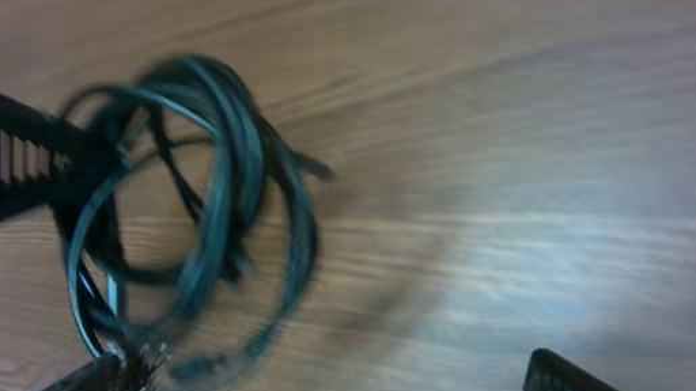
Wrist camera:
camera-nearest of the point at (367, 87) and the point at (645, 112) = point at (645, 112)
camera-nearest of the point at (161, 190) and the point at (445, 238) = point at (445, 238)
the point at (471, 97) range from camera (centimetres) = 32.4
3D distance between the point at (161, 190) and the point at (332, 299) (centimetres) = 22.5
3D dist the point at (445, 238) to the point at (645, 112) (centimetres) = 14.5
